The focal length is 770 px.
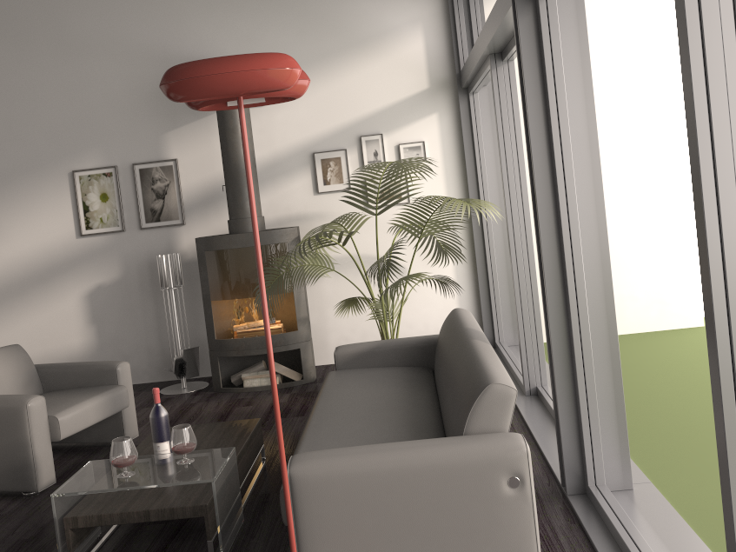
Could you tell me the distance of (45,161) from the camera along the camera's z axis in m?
6.67

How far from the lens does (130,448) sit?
10.8ft

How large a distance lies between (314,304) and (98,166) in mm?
2233

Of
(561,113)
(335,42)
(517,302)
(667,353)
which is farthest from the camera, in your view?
(335,42)

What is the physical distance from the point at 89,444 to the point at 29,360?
68cm

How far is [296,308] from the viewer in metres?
6.07

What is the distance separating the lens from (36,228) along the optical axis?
265 inches

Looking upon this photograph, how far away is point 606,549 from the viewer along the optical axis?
291 centimetres

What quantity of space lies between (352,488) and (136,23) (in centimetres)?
520

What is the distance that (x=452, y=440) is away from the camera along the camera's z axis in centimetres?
269

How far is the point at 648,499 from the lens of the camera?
330 centimetres

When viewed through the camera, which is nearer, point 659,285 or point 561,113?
point 561,113

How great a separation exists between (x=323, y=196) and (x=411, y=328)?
4.49ft

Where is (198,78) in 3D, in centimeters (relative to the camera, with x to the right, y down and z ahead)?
(-41, -48, 184)

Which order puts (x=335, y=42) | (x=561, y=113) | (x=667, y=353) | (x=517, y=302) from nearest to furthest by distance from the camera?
(x=561, y=113), (x=517, y=302), (x=667, y=353), (x=335, y=42)

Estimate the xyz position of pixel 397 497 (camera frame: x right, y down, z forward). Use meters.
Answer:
(0.10, 0.74, 2.64)

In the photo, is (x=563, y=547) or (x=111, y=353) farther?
(x=111, y=353)

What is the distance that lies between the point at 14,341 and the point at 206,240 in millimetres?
2220

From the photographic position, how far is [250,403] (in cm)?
571

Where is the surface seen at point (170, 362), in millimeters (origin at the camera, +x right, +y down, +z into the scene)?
(-1734, 752, 6813)

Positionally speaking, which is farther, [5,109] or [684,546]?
[5,109]

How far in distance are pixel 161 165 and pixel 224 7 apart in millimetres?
1464

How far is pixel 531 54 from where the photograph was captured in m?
3.23
